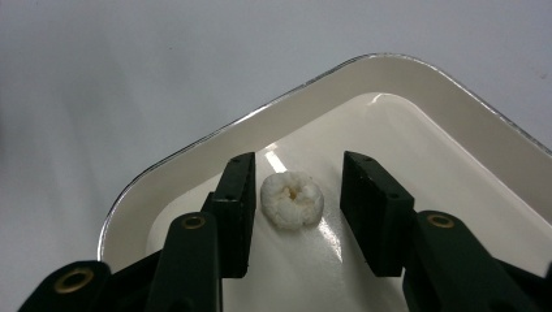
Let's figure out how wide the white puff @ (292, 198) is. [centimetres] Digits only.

2.3

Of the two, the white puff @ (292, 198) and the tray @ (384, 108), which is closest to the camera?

white puff

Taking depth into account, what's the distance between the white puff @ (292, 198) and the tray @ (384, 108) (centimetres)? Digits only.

6.5

